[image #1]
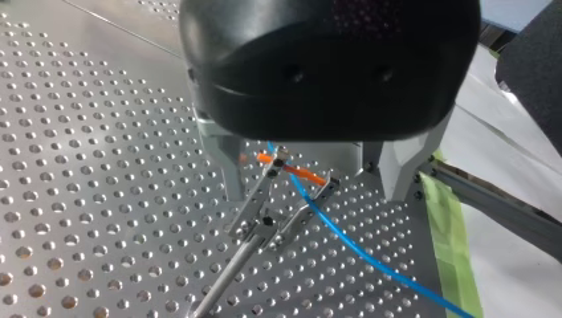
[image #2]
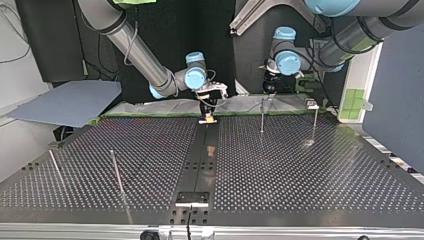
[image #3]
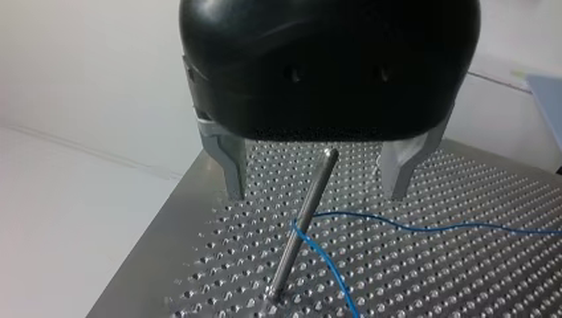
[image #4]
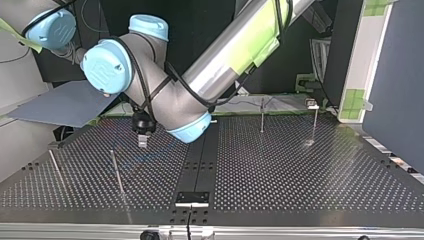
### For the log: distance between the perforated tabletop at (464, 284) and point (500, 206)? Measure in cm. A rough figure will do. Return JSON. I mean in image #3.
{"result_cm": 22}

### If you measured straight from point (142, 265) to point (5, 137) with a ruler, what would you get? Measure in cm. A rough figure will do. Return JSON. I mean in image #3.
{"result_cm": 142}

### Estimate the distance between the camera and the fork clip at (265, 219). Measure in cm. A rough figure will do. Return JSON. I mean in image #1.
{"result_cm": 20}

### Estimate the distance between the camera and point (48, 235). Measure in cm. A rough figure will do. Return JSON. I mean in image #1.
{"result_cm": 27}

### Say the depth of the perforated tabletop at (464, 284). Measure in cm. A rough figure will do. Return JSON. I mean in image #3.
{"result_cm": 44}

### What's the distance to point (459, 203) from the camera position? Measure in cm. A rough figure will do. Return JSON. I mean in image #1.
{"result_cm": 51}

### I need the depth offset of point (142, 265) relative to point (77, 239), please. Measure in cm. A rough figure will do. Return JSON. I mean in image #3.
{"result_cm": -83}

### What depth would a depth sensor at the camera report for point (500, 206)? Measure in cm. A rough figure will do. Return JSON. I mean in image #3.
{"result_cm": 61}

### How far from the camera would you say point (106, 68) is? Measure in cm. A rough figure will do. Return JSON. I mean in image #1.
{"result_cm": 40}

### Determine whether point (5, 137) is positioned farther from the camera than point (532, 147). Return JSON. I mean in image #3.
{"result": true}

